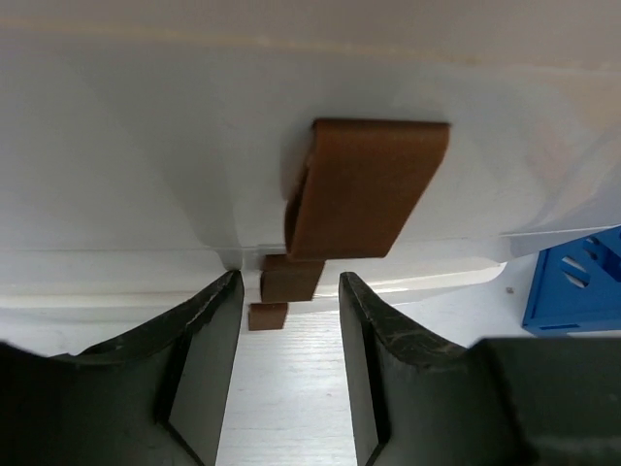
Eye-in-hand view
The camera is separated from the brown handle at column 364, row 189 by 5.6 cm.
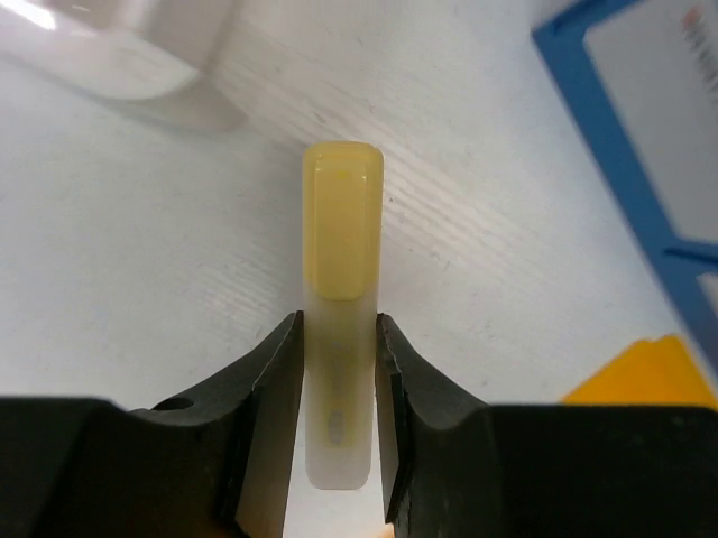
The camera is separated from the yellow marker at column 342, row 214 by 12.3 cm.
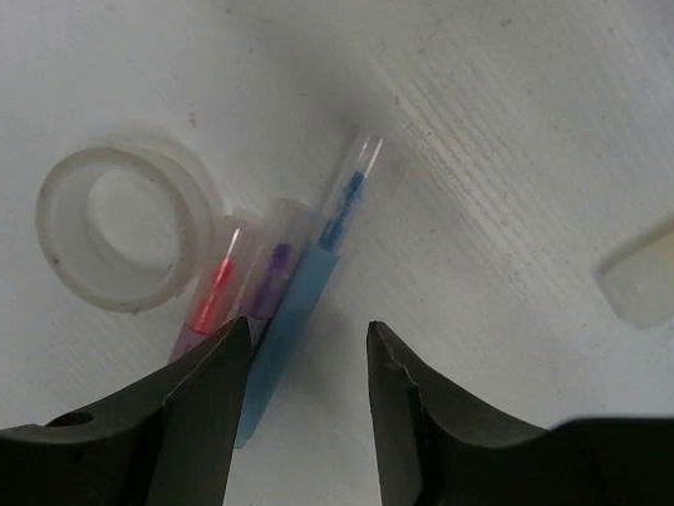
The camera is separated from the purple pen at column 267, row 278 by 16.4 cm.
